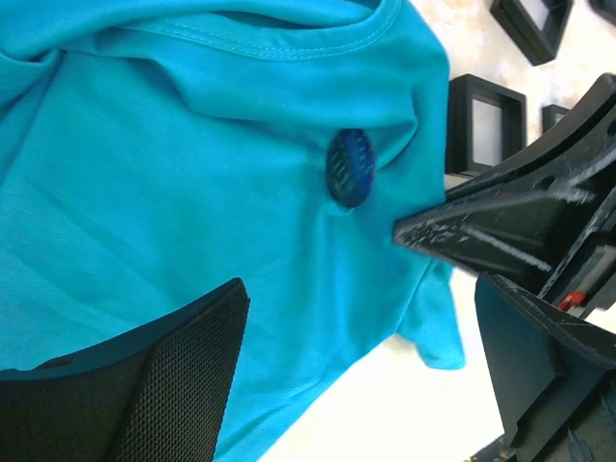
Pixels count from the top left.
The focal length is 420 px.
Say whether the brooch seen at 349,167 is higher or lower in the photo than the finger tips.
higher
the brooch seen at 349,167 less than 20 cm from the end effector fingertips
yes
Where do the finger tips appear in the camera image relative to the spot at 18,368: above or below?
above
